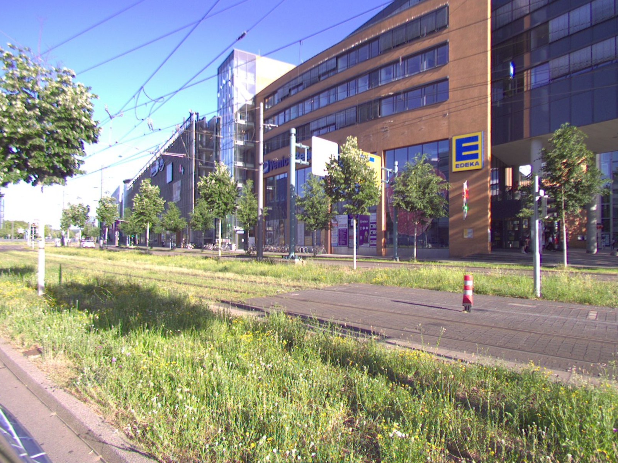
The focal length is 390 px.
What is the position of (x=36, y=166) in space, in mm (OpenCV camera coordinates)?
(-5793, -1347, 8261)

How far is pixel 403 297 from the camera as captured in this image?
11.1m

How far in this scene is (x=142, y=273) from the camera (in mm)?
19604

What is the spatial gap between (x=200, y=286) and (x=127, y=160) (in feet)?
48.4

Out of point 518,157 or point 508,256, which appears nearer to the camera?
point 508,256

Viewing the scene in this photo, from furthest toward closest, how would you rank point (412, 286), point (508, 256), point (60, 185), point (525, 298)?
point (508, 256)
point (412, 286)
point (525, 298)
point (60, 185)

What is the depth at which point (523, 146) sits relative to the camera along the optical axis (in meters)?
34.3

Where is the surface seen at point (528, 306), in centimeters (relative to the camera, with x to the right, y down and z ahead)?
(545, 181, 953)

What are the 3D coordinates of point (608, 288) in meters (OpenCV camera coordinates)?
(8.62, 1.58, 11.00)

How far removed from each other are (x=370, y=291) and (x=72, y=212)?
195 ft

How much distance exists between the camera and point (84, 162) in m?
9.87

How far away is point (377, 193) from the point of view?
17.3 meters

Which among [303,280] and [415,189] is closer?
[303,280]

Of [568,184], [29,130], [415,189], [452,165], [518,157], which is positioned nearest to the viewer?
[29,130]

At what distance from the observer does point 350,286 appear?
552 inches

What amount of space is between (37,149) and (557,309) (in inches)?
493

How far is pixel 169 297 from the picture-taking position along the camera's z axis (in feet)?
33.6

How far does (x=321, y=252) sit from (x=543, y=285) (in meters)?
32.7

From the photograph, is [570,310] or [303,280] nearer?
[570,310]

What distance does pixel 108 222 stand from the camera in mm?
40754

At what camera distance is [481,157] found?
3160 centimetres

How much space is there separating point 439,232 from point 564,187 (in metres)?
12.9

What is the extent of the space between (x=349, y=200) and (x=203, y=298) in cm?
885
